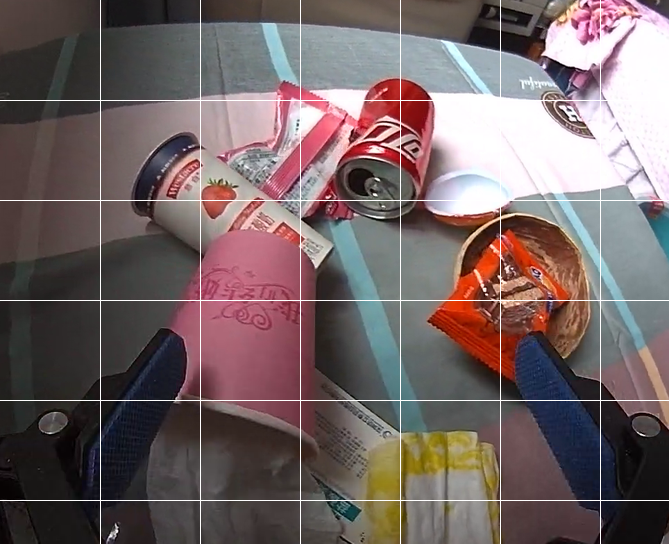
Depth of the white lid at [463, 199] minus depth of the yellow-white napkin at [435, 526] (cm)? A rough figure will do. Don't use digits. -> Eleven centimetres
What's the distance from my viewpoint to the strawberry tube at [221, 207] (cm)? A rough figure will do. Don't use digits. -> Twenty-one centimetres
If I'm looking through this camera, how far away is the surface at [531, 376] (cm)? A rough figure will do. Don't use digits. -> Ten centimetres
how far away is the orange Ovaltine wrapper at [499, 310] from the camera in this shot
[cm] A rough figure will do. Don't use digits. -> Twenty-one centimetres
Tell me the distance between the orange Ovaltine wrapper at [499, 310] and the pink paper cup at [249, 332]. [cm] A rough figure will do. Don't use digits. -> Thirteen centimetres
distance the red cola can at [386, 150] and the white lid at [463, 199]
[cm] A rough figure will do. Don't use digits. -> Eight centimetres
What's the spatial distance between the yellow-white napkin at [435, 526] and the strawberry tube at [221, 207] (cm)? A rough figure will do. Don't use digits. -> Nineteen centimetres
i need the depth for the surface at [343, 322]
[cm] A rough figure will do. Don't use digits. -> Twenty-five centimetres
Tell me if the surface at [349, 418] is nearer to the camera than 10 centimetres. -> No
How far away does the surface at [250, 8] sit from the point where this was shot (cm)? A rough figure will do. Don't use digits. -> Eighty-six centimetres
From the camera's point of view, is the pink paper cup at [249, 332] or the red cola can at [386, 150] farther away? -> The red cola can
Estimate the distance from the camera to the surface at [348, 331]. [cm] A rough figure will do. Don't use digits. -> Twenty-four centimetres
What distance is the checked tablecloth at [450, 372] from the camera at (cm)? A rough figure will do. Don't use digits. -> Twenty-four centimetres
